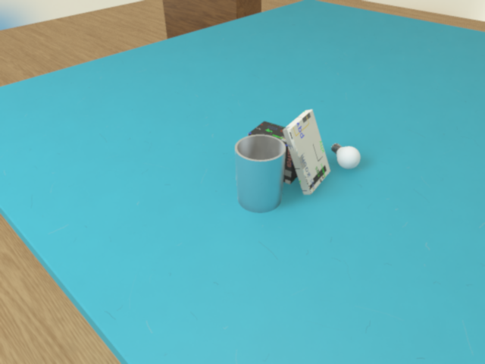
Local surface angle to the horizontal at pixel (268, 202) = 87°
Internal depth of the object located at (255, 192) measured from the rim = 7.0cm
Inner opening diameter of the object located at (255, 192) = 5.5cm
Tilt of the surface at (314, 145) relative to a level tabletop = 67°
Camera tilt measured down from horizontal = 37°
